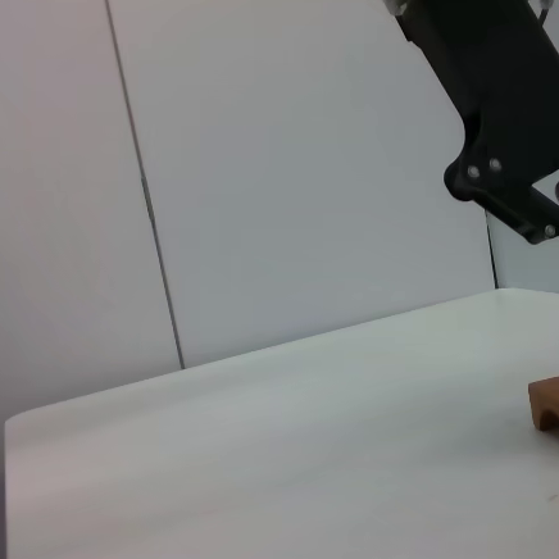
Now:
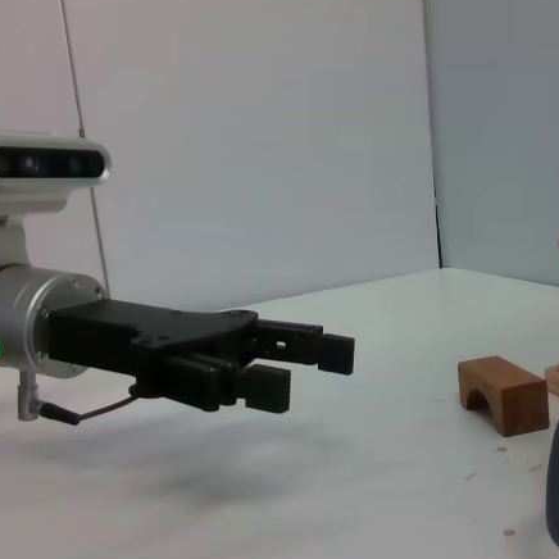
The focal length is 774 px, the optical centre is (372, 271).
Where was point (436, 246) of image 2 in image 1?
[490, 267]
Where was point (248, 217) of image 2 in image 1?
[305, 251]
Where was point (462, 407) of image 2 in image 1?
[535, 427]
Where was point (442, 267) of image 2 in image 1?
[498, 287]
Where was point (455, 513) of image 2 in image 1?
[541, 535]
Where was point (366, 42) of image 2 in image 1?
[409, 74]
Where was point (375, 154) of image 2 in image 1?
[424, 181]
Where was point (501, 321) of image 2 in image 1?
out of view
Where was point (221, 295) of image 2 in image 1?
[283, 329]
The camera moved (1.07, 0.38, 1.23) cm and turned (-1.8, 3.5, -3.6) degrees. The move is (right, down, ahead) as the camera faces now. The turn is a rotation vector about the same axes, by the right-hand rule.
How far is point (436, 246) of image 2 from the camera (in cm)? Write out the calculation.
In image 1: (490, 267)
Lens distortion: small
Corrected for the turn = (490, 267) rotated by (1.8, -3.5, 3.6) degrees = (443, 249)
Disparity in x = 443 - 436 = 7 px, too small to triangulate
Estimated depth ≈ 97.4 cm
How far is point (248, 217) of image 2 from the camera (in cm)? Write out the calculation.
In image 1: (305, 251)
Lens distortion: small
Corrected for the turn = (305, 251) rotated by (1.8, -3.5, 3.6) degrees = (259, 221)
Disparity in x = 259 - 248 = 11 px
Pixels from centre = 259 - 372 = -113 px
Depth = (focal length × move right - pixels from centre × move ahead) / disparity = (774 × 1.07 - (-113) × 1.23) / 11 = (828.18 - (-138.99)) / 11 = 967.17 / 11 = 87.9 cm
